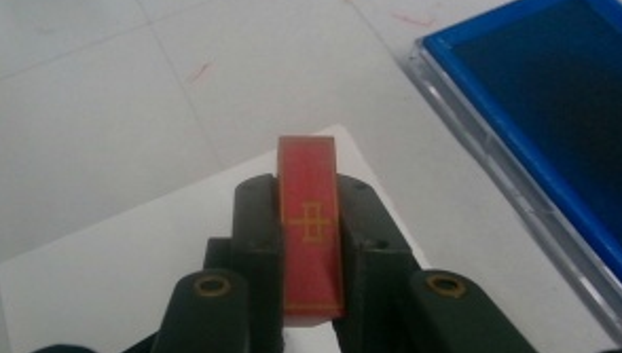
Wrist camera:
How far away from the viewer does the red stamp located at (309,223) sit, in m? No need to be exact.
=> The camera is 0.09 m from the red stamp located at (309,223).
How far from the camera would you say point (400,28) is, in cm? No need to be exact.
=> About 22 cm.
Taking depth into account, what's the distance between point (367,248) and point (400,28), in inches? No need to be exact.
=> The distance is about 7 in.
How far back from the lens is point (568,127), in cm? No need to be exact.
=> It's about 18 cm away.
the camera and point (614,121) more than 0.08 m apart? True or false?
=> true
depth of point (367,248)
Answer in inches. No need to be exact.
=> About 3 in from the camera.
